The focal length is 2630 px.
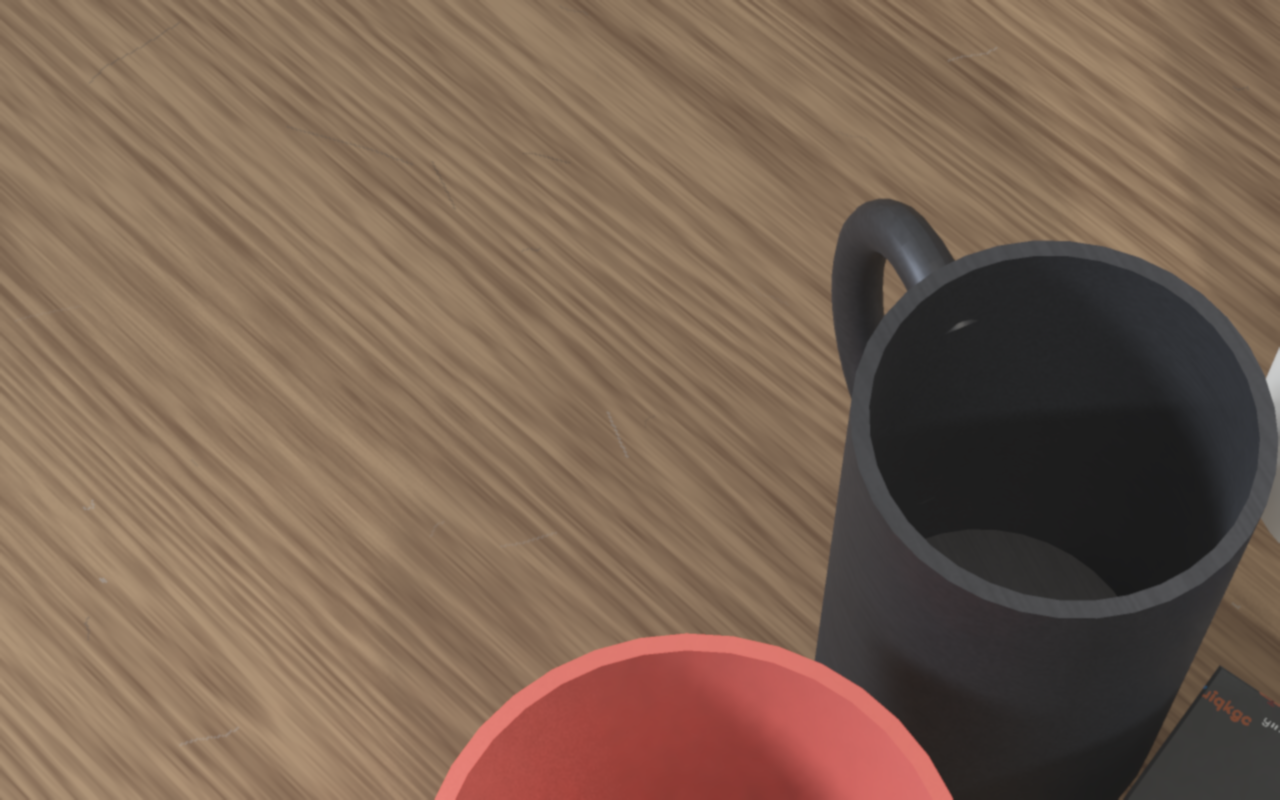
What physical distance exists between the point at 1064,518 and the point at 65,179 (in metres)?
0.231

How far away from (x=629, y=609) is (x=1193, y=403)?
0.431ft

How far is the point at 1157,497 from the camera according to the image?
486mm

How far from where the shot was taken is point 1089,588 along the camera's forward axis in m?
0.528

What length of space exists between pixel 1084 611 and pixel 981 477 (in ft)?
0.347

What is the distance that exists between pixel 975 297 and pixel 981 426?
5.2cm

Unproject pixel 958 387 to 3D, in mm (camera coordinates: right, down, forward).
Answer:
(58, -2, 477)

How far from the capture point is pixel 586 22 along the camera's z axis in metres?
0.599

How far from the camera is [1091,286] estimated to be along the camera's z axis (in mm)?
447

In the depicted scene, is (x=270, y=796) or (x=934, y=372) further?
(x=270, y=796)

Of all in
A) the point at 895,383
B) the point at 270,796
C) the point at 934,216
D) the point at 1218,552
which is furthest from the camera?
the point at 934,216

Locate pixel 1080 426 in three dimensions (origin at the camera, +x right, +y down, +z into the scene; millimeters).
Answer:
(82, 5, 488)

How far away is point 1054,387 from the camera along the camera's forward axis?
0.479 m

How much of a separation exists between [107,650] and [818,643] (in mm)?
143

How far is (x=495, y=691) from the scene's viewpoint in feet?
1.715

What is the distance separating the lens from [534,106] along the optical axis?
58.9cm

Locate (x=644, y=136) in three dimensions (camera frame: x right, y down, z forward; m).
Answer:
(0.001, -0.059, 0.585)

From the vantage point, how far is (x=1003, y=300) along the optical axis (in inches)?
17.78

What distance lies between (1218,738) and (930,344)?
9.1 cm

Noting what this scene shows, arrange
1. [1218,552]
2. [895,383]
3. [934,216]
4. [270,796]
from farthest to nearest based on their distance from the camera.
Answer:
1. [934,216]
2. [270,796]
3. [895,383]
4. [1218,552]

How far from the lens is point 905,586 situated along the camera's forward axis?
42.6cm

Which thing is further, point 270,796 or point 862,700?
point 270,796
